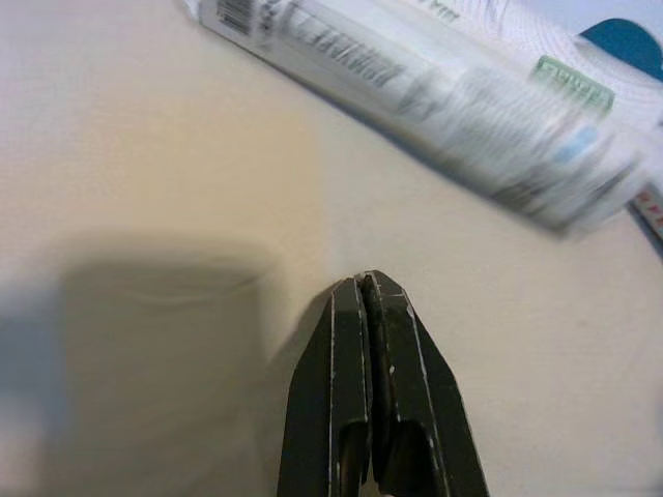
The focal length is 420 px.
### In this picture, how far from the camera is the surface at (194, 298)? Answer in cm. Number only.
9.6

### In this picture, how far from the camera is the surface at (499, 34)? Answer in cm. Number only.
12.2

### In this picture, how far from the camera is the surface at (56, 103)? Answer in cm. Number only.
10.3

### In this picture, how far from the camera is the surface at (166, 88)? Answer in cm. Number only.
11.2

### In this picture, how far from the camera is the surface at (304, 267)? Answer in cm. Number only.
10.6

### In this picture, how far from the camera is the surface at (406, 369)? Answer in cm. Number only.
7.0

